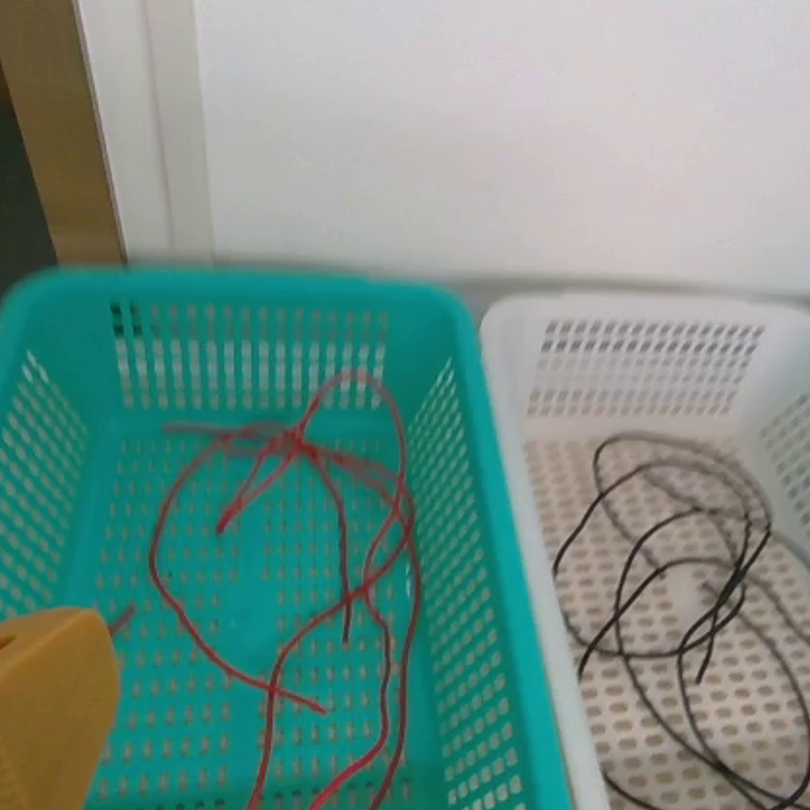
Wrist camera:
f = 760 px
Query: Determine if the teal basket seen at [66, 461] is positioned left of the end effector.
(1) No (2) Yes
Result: 2
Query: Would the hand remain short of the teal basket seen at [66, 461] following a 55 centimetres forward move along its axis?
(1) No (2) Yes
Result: 1
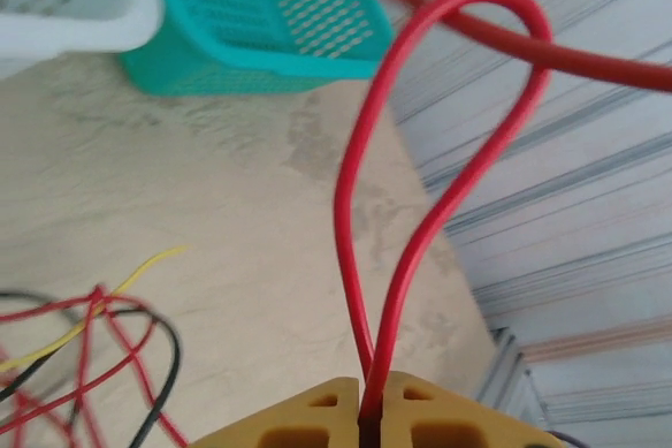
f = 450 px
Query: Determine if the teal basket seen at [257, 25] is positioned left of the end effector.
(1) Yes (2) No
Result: 1
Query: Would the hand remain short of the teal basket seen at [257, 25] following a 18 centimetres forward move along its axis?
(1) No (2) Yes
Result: 2
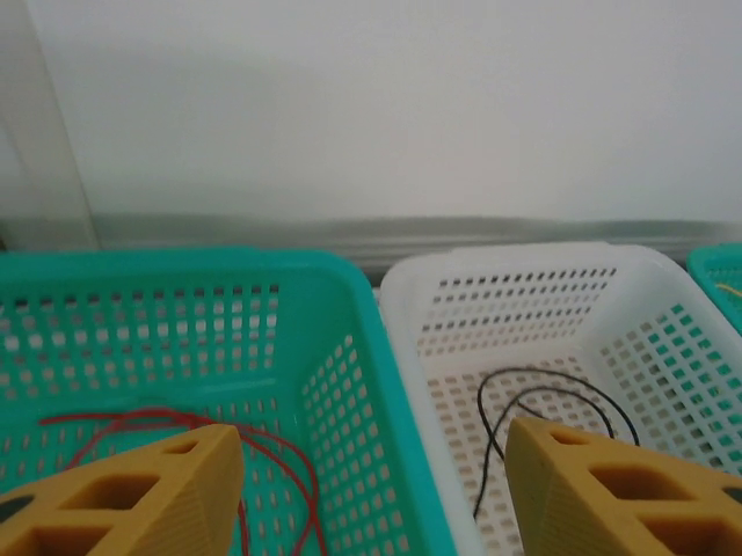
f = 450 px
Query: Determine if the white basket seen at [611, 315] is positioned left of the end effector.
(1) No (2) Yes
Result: 1
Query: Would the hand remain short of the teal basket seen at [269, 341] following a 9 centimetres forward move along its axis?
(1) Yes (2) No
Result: 1
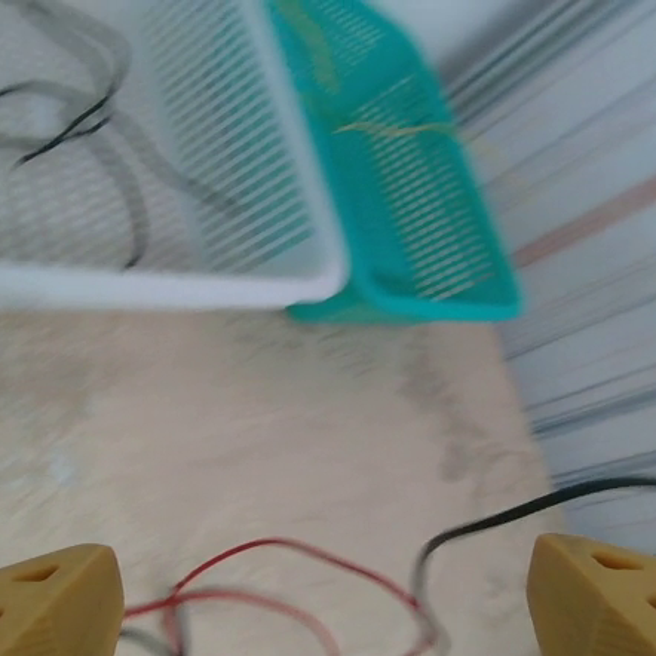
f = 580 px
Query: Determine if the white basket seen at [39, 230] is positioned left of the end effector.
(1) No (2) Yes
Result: 2
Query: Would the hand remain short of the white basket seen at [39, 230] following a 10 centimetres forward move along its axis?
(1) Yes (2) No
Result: 1
